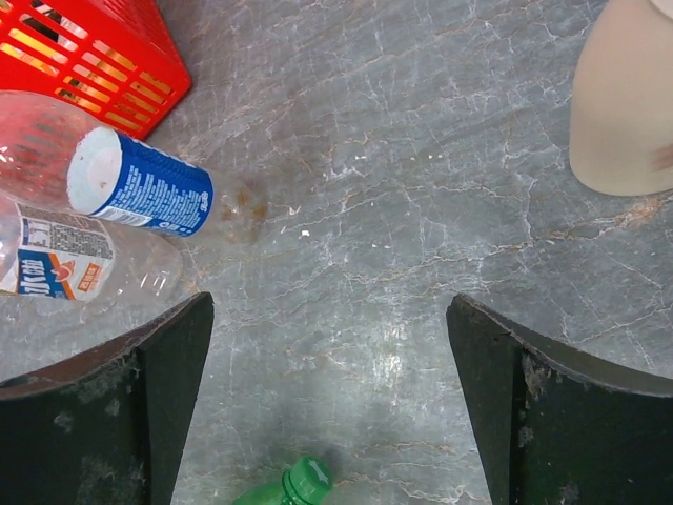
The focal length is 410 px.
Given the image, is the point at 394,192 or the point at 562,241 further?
the point at 394,192

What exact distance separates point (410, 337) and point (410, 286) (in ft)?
0.116

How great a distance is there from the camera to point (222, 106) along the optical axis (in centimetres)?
42.0

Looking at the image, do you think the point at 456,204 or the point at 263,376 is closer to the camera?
the point at 456,204

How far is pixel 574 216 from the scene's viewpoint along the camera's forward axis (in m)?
0.251

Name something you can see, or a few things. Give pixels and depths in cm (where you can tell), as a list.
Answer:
- green cap (308, 479): 26.9 cm
- cola bottle (147, 189): 26.5 cm
- clear bottle (63, 258)

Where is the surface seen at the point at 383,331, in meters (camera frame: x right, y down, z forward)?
(0.035, 0.056, 0.299)

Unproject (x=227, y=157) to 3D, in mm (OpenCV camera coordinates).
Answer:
(-105, -95, 405)

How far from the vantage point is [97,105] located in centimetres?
40.0

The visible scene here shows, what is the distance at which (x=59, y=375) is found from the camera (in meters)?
0.080

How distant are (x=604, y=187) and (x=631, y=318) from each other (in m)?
0.075

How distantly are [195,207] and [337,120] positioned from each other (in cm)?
13.9

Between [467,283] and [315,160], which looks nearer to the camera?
[467,283]

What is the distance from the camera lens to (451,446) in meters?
0.264

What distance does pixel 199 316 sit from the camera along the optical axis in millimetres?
136

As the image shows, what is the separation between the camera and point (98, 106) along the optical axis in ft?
1.319

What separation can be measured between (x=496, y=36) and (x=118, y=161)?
0.887 feet

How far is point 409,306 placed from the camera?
0.292 m
